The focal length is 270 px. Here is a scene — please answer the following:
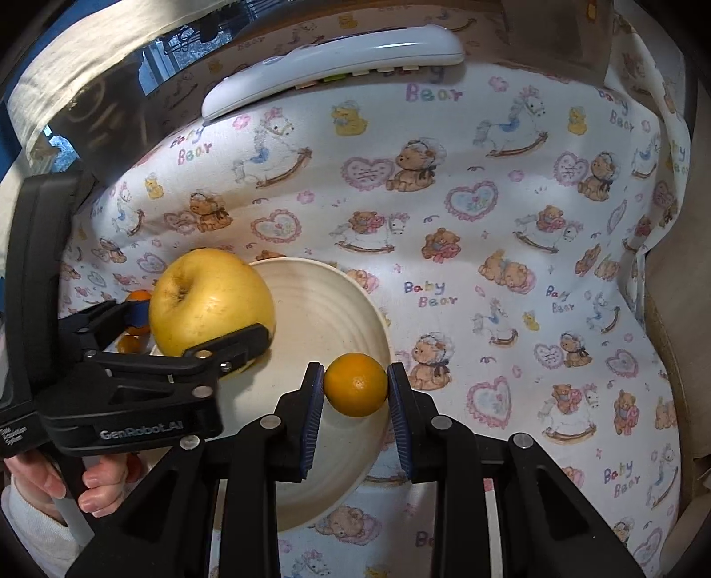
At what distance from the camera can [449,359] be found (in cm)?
16.0

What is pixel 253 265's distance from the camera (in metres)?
0.205

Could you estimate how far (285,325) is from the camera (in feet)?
0.624

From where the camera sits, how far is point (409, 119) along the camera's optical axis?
109mm

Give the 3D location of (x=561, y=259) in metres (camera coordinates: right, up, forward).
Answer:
(0.162, 0.032, 0.169)

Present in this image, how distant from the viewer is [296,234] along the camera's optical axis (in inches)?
7.22

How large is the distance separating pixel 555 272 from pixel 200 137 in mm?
269

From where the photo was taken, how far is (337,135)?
0.386 feet

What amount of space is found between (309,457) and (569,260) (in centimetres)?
22.0

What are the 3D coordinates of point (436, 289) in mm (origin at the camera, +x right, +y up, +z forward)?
(59, 8, 193)

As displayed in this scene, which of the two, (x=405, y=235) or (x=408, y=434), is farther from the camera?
(x=405, y=235)

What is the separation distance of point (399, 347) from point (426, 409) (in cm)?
9.1

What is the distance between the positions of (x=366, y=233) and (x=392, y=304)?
0.054 metres

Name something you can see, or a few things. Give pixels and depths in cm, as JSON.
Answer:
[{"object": "bear-print cloth", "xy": [489, 222], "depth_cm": 16.8}, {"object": "white remote control", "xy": [333, 66], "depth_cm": 8.7}, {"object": "small orange", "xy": [355, 384], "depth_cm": 10.5}]

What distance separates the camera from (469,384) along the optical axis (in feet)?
0.480

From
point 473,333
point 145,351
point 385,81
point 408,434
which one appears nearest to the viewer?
point 408,434

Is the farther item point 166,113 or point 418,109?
point 166,113

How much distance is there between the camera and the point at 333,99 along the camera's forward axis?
10.3cm
